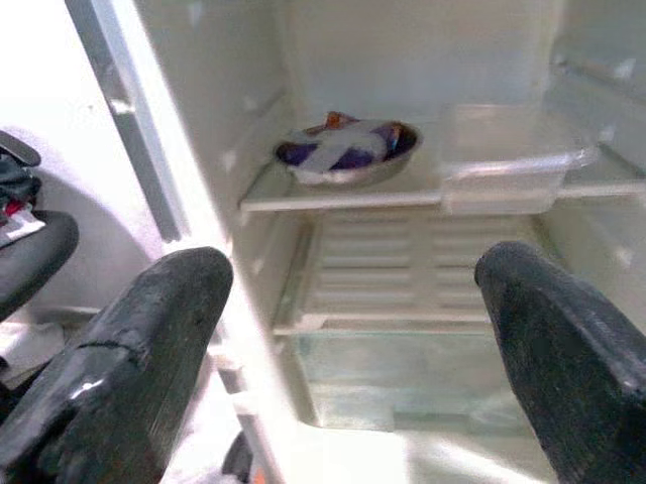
proximity winner the surface at <430, 321> vs the surface at <11, 340>: The surface at <430, 321>
the surface at <390, 374> camera depth: 50.3 cm
line length the surface at <390, 374> to the surface at <400, 352>: 4.6 cm
camera depth of the surface at <400, 352>: 47.5 cm
